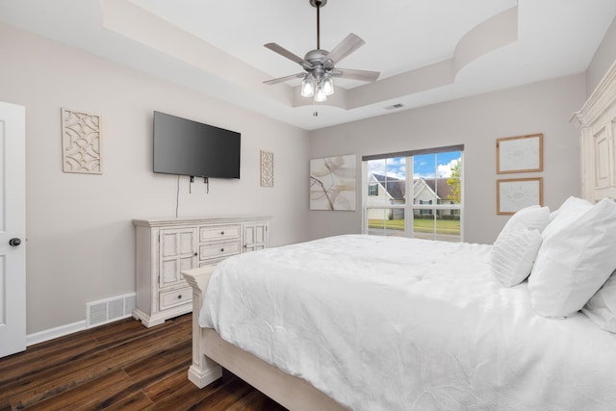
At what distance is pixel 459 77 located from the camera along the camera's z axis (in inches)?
122

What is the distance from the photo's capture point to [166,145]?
3.17 m

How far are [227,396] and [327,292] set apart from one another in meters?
1.05

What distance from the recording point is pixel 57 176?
248 cm

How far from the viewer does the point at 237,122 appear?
158 inches

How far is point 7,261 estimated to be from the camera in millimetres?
2135

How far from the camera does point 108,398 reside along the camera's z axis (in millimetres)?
1682

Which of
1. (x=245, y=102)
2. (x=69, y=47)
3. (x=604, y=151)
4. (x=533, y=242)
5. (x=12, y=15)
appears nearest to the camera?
(x=533, y=242)

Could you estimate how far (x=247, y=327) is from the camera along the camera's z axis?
58.8 inches

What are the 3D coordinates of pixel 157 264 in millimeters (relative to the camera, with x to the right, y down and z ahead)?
(-1459, 569, 2742)

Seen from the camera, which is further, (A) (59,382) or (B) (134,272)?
(B) (134,272)

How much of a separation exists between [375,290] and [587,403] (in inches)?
25.5

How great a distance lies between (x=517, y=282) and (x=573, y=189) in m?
2.79

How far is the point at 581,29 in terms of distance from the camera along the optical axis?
2.27 meters

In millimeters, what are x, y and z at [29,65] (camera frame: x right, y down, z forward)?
(-2306, -1155, 2342)

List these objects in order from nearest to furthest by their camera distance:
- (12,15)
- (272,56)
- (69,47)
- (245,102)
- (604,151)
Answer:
(604,151) → (12,15) → (69,47) → (272,56) → (245,102)

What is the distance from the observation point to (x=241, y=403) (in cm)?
164

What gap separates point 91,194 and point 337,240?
2.36 metres

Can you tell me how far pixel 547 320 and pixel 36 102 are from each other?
3.59m

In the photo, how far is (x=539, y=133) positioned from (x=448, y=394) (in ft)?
11.4

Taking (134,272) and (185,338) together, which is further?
(134,272)

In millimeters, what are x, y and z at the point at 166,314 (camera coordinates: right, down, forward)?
(-1392, 1074, 2795)

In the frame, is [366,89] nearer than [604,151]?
No
